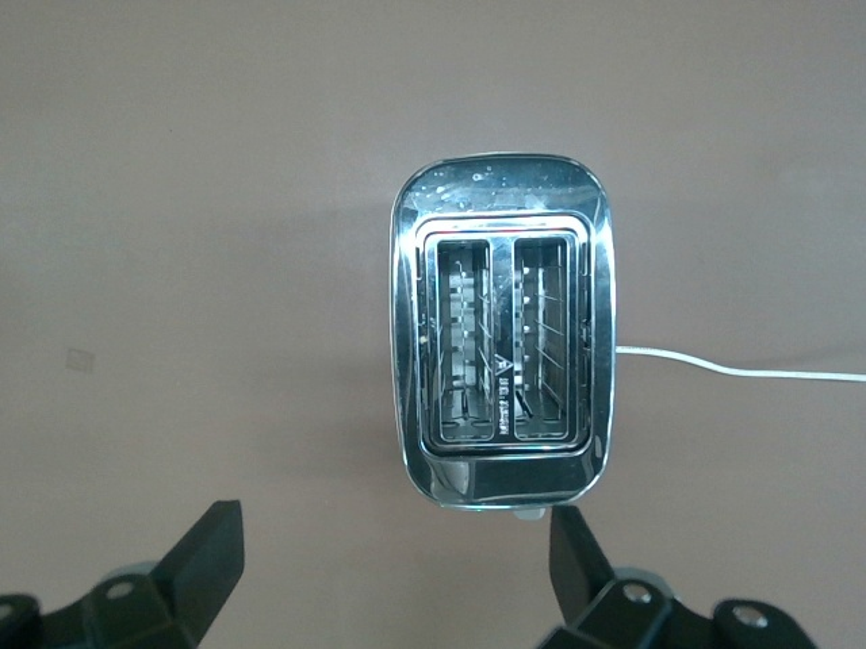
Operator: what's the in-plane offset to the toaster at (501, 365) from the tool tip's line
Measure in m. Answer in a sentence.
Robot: Correction is 0.057 m right and 0.010 m up.
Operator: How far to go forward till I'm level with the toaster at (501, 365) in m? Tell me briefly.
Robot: Looks like 0.198 m.
